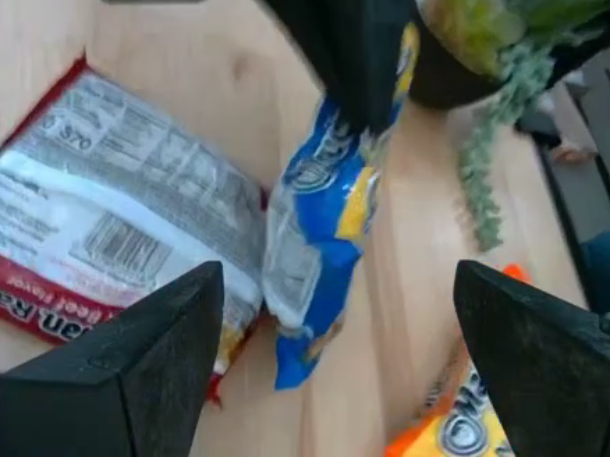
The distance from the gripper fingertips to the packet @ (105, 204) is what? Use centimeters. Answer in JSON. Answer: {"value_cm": 10.8}
